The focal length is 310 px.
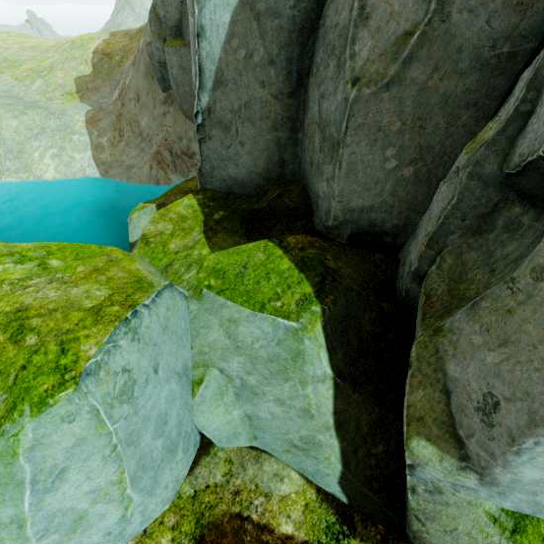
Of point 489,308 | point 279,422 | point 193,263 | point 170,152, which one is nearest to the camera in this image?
point 489,308

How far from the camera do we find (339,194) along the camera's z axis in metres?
5.11

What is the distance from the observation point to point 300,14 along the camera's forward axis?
5.04 metres

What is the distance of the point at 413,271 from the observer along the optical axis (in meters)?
4.22

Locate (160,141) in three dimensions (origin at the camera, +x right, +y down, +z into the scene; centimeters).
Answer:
(-854, -994, 2462)

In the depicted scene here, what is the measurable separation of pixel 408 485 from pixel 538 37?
194 inches

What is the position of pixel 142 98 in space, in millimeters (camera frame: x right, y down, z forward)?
(-10442, -13798, 25940)

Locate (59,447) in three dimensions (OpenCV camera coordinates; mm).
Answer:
(-1467, 1213, 2092)

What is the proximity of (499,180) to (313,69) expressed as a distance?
344 centimetres

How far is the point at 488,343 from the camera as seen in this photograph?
91.4 inches

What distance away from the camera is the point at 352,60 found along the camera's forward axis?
4193 millimetres

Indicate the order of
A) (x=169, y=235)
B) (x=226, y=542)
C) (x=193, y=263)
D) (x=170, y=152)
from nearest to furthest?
1. (x=226, y=542)
2. (x=193, y=263)
3. (x=169, y=235)
4. (x=170, y=152)

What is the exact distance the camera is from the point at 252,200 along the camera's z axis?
7294 millimetres

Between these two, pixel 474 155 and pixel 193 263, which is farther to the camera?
pixel 193 263

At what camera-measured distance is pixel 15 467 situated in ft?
6.42

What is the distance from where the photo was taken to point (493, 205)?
3305 mm

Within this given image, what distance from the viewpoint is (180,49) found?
21.3 metres

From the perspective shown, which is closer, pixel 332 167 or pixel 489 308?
pixel 489 308

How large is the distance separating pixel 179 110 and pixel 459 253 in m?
25.9

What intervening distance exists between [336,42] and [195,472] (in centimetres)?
573

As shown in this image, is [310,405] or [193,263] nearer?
[310,405]

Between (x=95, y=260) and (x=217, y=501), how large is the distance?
2.90 m

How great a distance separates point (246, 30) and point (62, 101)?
32.4 meters
